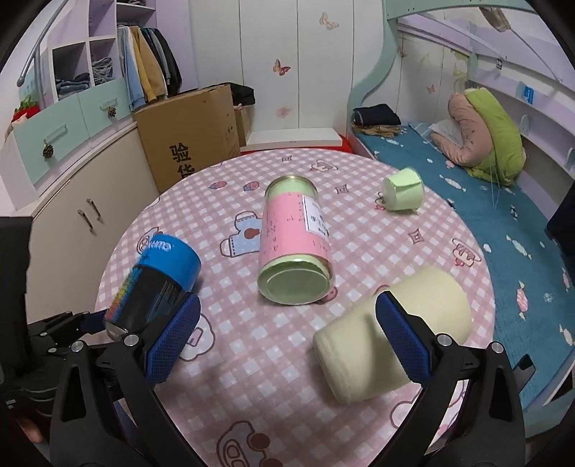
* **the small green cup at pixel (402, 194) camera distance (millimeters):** 271
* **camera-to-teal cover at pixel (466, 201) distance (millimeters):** 784
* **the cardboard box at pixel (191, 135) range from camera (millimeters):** 899
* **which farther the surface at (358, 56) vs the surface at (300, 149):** surface at (358, 56)
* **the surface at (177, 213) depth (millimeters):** 333
